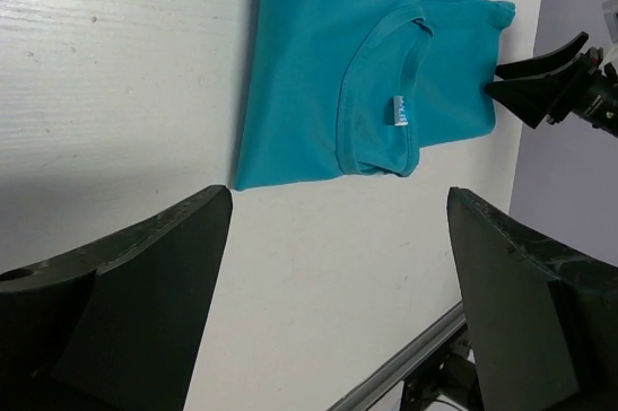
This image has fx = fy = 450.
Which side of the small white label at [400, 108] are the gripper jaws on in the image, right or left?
left
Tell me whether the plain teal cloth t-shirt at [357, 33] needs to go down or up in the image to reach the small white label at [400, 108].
down
